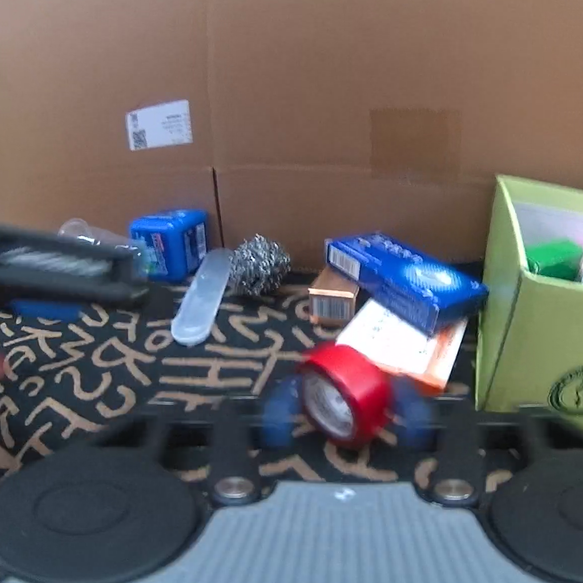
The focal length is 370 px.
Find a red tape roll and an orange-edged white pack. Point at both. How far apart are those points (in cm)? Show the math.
Red tape roll: pixel (347, 395), depth: about 12.7 cm
Orange-edged white pack: pixel (403, 350), depth: about 20.1 cm
Gap in the image plane: about 3.2 cm
Depth gap = 20.1 - 12.7 = 7.4 cm
Distance = sqrt(gap in the image plane^2 + depth gap^2) = sqrt(3.2^2 + 7.4^2) = 8.1 cm
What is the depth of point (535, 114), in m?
0.235
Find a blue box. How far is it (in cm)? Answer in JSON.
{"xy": [403, 277], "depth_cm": 23.3}
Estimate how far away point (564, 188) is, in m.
0.241
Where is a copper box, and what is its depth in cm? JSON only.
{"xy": [332, 297], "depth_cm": 24.4}
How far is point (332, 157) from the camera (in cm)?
28.4
